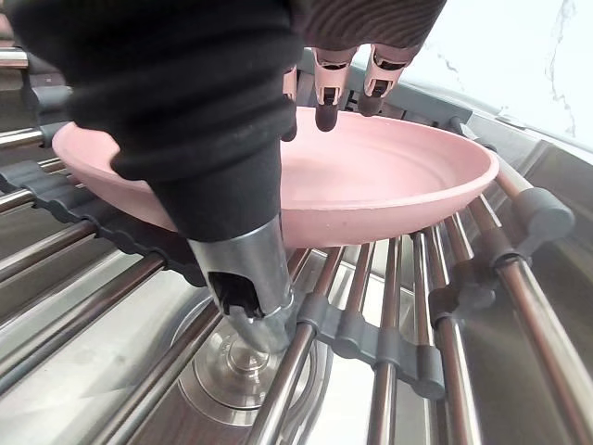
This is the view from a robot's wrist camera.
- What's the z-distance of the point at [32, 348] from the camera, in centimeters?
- Roughly 7.2 centimeters.
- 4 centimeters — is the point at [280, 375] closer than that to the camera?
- No.
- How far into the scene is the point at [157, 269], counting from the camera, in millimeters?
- Approximately 110 millimeters.
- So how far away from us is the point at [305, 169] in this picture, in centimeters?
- The depth is 22.1 centimeters.
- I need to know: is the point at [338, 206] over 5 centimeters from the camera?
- Yes.
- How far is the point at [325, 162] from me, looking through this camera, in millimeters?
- Close to 223 millimeters.
